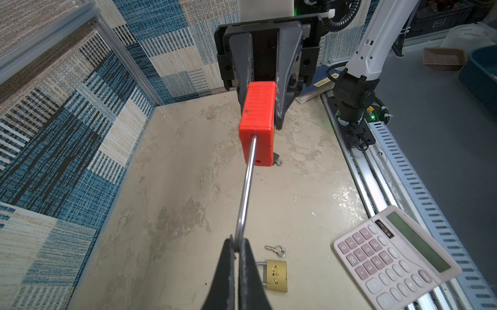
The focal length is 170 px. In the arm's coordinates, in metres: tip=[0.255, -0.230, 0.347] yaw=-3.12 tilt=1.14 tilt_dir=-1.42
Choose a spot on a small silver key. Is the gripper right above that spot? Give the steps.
Small silver key: at (278, 249)
Where the gripper would land: (283, 280)
Gap right in the image: about -0.003 m
Gap up in the image: about 0.054 m
Image right, in the arm's axes = (cos(yaw), sin(yaw)) = (cos(-3.12), sin(-3.12)) = (-1.000, -0.022)
Image up, in the arm's axes = (-sin(yaw), cos(yaw)) = (0.022, -1.000)
Move = gap right * image right + gap up * image up = -0.003 * (-1.000, -0.022) + 0.054 * (0.022, -1.000) = (0.004, -0.054) m
Target = tip + move = (0.255, -0.230) + (0.004, -0.054) = (0.259, -0.284) m
Length of the move = sqrt(0.004^2 + (-0.054)^2) = 0.054 m
Lined up (within 0.02 m)? 0.054 >= 0.02, so no
